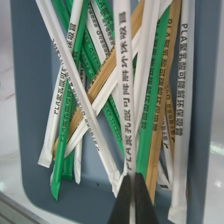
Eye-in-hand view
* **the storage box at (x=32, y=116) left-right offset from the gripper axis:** 11.4 centimeters left
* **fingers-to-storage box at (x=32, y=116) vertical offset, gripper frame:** 1.0 centimeters up
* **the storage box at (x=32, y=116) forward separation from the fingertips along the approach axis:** 7.4 centimeters
